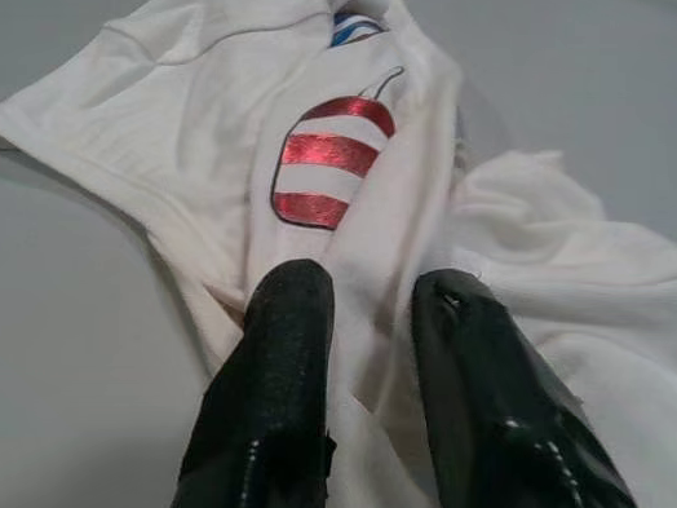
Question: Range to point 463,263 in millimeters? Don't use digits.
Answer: One hundred twenty-three millimetres.

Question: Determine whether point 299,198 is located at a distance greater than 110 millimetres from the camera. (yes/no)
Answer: Yes.

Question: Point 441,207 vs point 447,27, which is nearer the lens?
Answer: Point 441,207.

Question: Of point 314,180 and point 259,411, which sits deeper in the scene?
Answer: Point 314,180.

